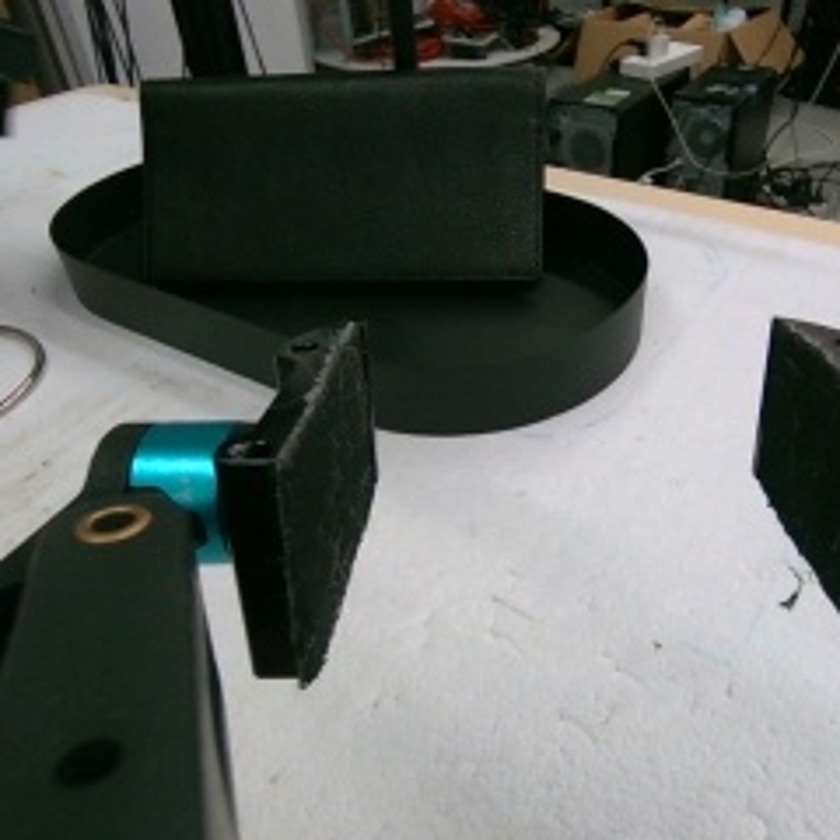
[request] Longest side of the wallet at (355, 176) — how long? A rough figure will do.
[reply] 18 cm
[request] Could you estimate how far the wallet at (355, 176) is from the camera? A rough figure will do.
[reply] 34 cm
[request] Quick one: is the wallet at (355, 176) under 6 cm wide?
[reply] No
